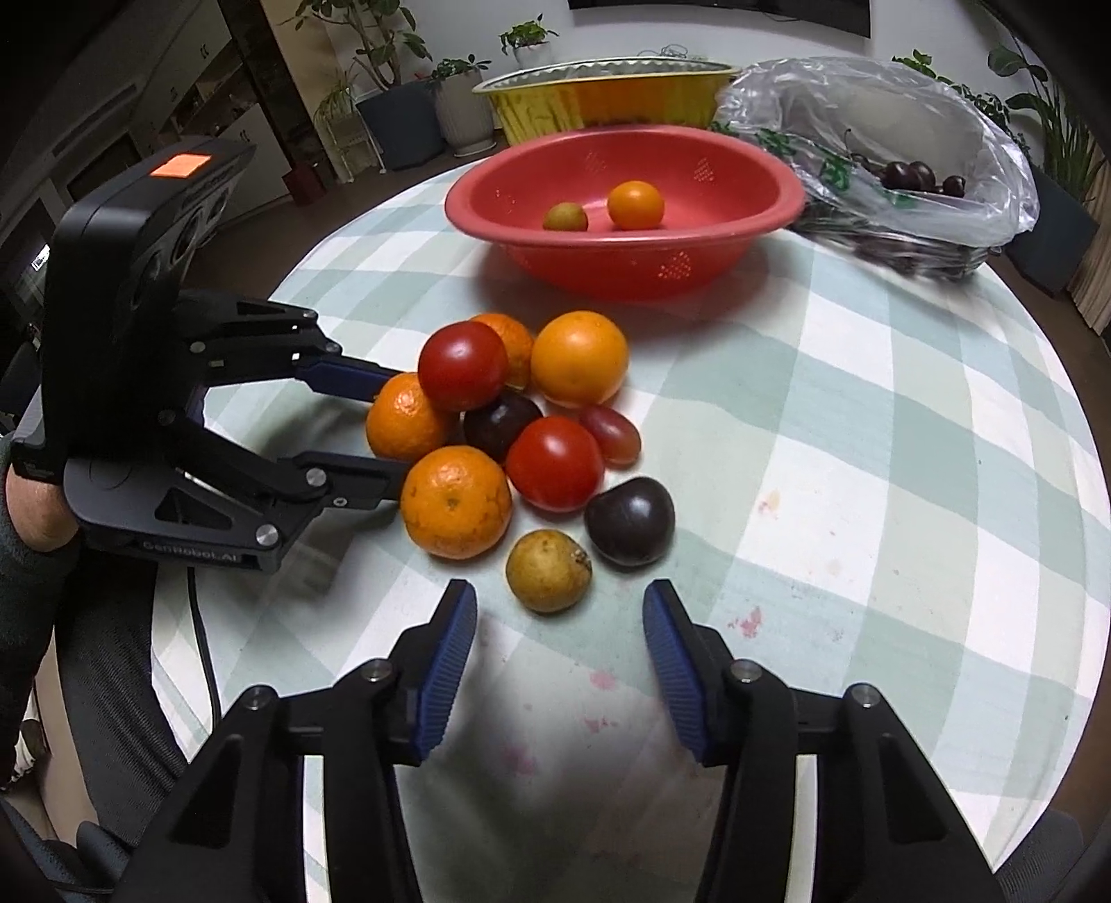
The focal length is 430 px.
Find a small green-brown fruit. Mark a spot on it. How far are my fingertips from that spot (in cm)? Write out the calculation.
Where the fingertips would meet: pixel (560, 599), depth ≈ 12.9 cm
Small green-brown fruit: pixel (549, 572), depth ≈ 11.8 cm
Forward = object depth - fingertip depth = 11.8 - 12.9 = -1.1 cm
Right of the fingertips ≈ -0.3 cm
Down from the fingertips ≈ -1.1 cm
Straight-line distance = √(forward² + right² + down²) = √((-1.1)² + (-0.3)² + (-1.1)²) = 1.6 cm
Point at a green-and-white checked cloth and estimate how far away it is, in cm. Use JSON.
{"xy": [869, 417], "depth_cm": 14.7}
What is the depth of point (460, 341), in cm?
13.0
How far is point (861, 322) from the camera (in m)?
0.174
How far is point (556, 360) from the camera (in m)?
0.151
